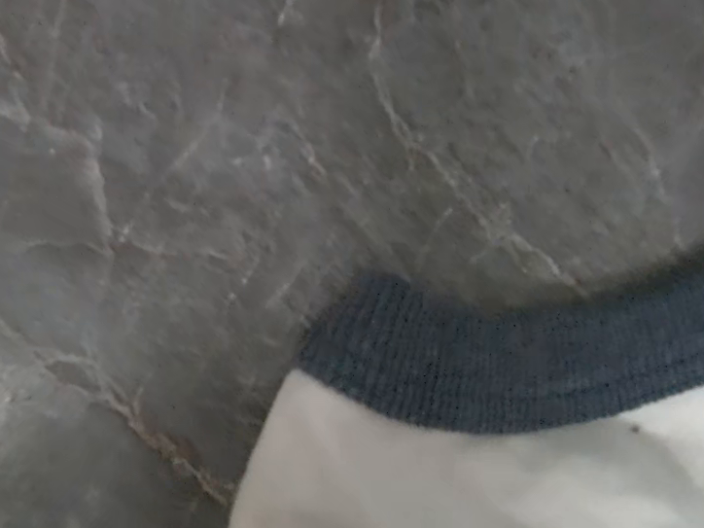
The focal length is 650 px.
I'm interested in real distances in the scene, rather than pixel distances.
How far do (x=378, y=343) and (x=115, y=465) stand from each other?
1.68 inches

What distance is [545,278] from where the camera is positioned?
0.104 metres

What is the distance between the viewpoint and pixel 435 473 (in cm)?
10.1

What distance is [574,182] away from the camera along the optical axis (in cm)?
10.5

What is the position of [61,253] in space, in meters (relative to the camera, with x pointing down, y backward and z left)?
(-0.001, -0.088, 0.041)

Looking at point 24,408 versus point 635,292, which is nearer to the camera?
point 24,408

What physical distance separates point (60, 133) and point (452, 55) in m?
0.055

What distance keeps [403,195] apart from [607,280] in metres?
0.034

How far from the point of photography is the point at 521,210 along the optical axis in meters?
0.103

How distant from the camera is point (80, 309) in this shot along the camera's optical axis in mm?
88

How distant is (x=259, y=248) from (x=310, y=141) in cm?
1.6

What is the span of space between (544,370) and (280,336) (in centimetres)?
4.1

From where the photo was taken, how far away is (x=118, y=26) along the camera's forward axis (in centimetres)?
8.8

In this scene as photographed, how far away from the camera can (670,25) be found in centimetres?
10.7

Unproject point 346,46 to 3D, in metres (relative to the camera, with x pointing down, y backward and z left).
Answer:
(-0.027, -0.096, 0.002)

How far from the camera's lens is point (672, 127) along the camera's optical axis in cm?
10.8

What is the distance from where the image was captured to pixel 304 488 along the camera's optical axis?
0.097m

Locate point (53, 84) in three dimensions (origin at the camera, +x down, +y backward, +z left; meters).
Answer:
(-0.022, -0.086, 0.040)
